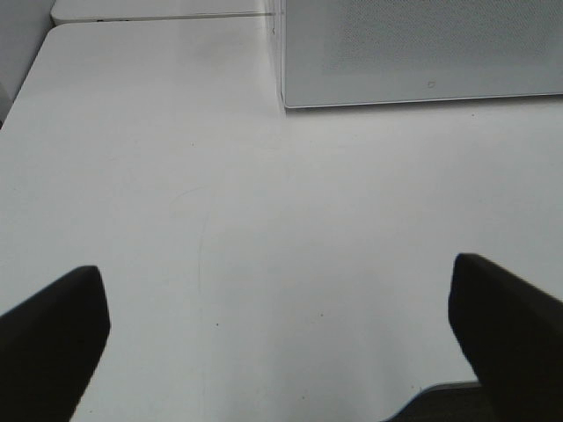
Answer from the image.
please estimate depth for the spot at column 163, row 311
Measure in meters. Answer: 0.388 m
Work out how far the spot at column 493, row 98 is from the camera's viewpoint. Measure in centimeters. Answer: 56.7 cm
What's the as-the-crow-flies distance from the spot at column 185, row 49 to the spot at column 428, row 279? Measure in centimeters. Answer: 47.4 cm
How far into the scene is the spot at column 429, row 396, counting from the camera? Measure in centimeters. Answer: 34.3 cm
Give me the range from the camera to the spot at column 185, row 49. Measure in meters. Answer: 0.651 m
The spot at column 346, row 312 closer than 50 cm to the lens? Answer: Yes
